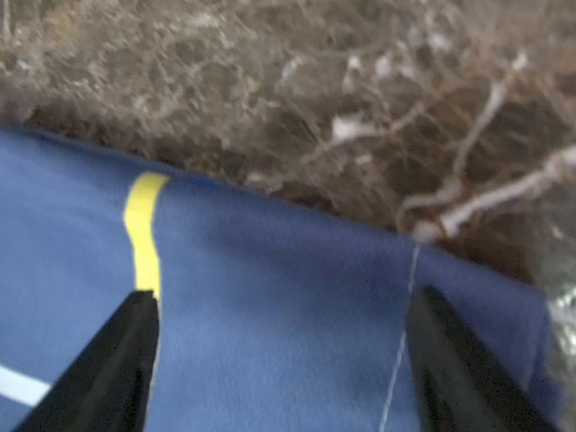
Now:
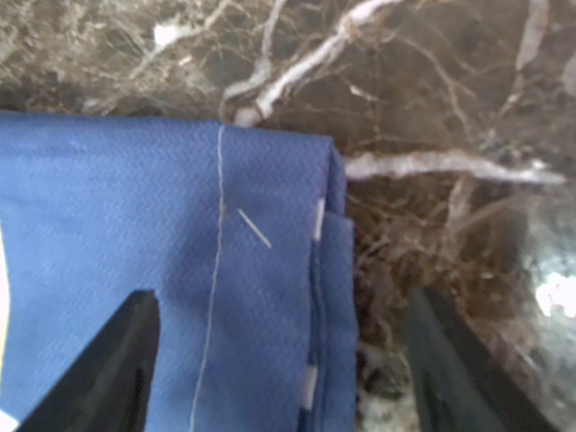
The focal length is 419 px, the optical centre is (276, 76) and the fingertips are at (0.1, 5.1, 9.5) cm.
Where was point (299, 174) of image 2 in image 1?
[511, 326]
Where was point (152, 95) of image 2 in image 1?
[323, 185]
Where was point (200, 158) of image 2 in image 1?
[390, 276]
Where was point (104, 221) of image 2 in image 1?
[272, 310]
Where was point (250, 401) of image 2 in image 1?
out of view
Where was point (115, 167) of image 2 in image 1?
[298, 264]
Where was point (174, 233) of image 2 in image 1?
[352, 341]
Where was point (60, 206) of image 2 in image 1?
[227, 285]
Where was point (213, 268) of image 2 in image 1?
[389, 381]
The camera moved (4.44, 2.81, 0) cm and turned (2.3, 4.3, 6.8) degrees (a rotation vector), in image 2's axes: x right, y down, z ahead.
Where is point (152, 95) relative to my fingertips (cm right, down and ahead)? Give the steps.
Match in image 1: (323, 185)
Lens distortion: small
Corrected for the turn = (323, 185) rotated by (-2.3, -4.3, -6.8) degrees = (305, 198)
Shift in x = 305 − 152 = 153 px
Pixels from centre = 305 − 276 = 29 px
Depth = (focal length × move right − pixels from centre × move ahead) / shift = (419 × 4.44 − 29 × 0) / 153 = (1860.36 − 0) / 153 = 1860.36 / 153 = 12.2 cm
Right of the camera = (x − centre x) × depth / focal length = (152 − 276) × 12.2 / 419 = -3.6 cm
Down from the camera = (y − centre y) × depth / focal length = (95 − 76) × 12.2 / 419 = 0.6 cm
From the fingertips = (right, down, depth) − fingertips = (-3.6, 0.6, 12.2) − (0.1, 5.1, 9.5) = (-3.7, -4.5, 2.7) cm
Would the fingertips close on that exact spot? no
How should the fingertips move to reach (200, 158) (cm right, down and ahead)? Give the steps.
Match in image 1: (390, 276)
Lens distortion: small
Corrected for the turn = (390, 276) rotated by (-2.3, -4.3, -6.8) degrees = (382, 280)
Shift in x = 382 − 200 = 182 px
Pixels from centre = 382 − 276 = 106 px
Depth = (focal length × move right − pixels from centre × move ahead) / shift = (419 × 4.44 − 106 × 0) / 182 = (1860.36 − 0) / 182 = 1860.36 / 182 = 10.2 cm
Right of the camera = (x − centre x) × depth / focal length = (200 − 276) × 10.2 / 419 = -1.9 cm
Down from the camera = (y − centre y) × depth / focal length = (158 − 76) × 10.2 / 419 = 2.0 cm
From the fingertips = (right, down, depth) − fingertips = (-1.9, 2.0, 10.2) − (0.1, 5.1, 9.5) = (-2.0, -3.1, 0.7) cm
Would the fingertips close on that exact spot? no
